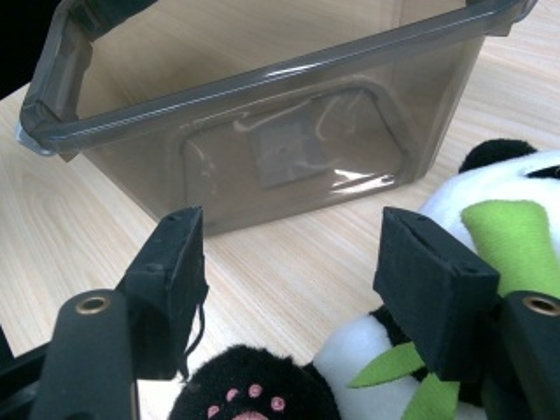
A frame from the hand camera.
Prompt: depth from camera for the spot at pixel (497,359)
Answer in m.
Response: That's 0.068m.

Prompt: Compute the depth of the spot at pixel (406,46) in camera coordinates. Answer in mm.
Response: Close to 161mm.

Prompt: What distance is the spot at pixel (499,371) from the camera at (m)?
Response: Around 0.068m.

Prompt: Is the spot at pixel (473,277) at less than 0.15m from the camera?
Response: Yep.

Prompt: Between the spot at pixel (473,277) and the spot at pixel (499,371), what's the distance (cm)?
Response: About 1.6cm apart.

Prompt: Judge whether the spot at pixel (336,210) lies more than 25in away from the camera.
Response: Nope.

